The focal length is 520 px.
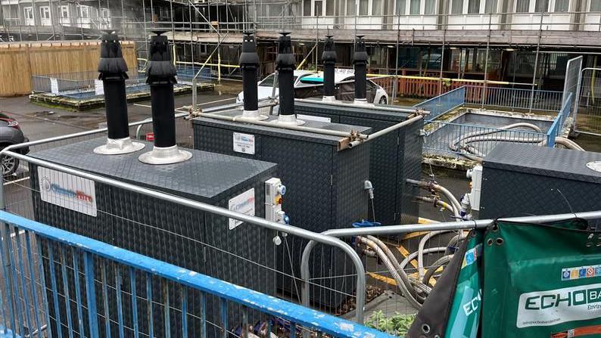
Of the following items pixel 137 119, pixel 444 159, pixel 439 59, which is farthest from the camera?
pixel 439 59

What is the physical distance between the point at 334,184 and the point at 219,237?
1.99m

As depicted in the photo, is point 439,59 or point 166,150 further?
point 439,59

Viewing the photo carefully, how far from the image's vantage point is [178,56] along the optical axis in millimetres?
32594

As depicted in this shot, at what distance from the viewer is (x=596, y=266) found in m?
2.66

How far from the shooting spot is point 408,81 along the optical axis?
2236cm

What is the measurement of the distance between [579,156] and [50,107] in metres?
19.9

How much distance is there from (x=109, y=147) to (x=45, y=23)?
38.3 m

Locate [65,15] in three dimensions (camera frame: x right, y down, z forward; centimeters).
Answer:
(-1496, -978, 3312)

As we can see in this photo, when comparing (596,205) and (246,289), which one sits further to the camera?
(596,205)

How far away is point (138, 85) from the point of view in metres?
22.8

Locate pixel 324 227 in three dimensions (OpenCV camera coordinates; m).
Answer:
(0.25, 0.62, 5.43)

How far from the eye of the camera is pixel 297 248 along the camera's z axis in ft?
18.0

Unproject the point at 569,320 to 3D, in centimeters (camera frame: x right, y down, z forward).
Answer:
(137, 78, 265)

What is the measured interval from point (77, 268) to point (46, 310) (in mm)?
731

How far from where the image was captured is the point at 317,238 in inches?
116

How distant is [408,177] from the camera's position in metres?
7.18

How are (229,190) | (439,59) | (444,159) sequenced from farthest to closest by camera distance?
(439,59), (444,159), (229,190)

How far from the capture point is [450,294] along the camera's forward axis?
7.95ft

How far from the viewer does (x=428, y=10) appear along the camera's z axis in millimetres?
25516

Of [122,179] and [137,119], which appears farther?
[137,119]

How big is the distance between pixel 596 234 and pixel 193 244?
2.36m

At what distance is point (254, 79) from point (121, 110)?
188 centimetres
